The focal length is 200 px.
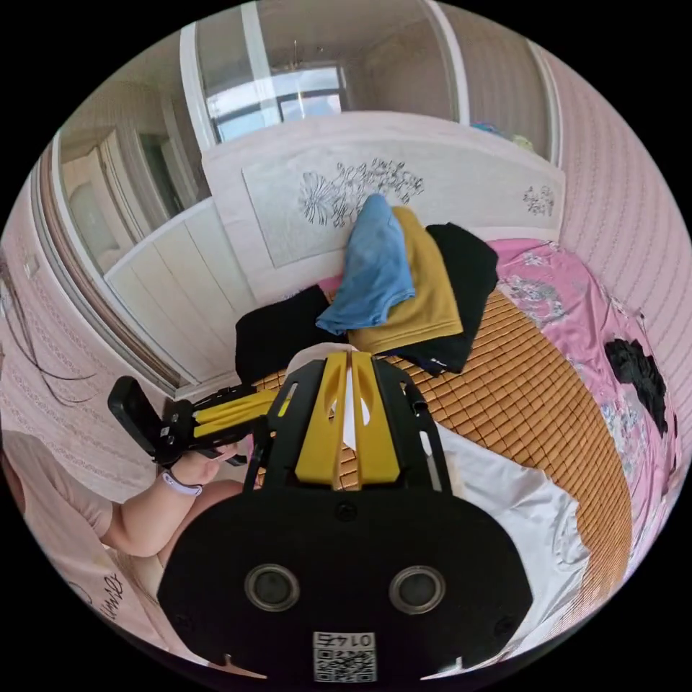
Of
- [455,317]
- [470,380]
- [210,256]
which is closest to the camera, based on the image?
[455,317]

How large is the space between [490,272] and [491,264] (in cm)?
2.5

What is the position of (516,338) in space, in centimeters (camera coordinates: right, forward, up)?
(50.6, 47.8, 4.2)

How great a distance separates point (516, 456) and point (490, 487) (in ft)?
0.307

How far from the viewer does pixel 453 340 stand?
0.368 meters

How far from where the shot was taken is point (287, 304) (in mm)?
624

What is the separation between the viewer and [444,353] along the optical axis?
379 mm

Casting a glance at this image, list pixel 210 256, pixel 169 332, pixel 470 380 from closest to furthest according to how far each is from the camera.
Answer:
pixel 470 380
pixel 210 256
pixel 169 332

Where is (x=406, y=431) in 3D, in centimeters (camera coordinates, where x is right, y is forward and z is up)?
(2.2, 7.1, -3.0)

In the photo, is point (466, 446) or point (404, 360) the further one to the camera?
point (404, 360)

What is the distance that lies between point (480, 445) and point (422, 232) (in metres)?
0.468

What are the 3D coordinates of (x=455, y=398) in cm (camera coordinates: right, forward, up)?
(24.8, 41.6, -10.6)

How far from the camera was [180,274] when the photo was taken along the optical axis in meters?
0.610

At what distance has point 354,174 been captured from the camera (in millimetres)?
470

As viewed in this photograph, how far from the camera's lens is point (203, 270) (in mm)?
633

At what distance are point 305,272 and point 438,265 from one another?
0.467 meters

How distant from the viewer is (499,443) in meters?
0.336

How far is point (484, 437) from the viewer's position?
0.353 metres

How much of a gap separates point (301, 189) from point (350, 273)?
308 mm

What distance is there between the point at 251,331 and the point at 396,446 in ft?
2.012

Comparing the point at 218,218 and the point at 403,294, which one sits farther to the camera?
the point at 218,218

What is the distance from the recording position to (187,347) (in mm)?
882

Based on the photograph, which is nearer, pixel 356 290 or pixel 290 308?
pixel 356 290
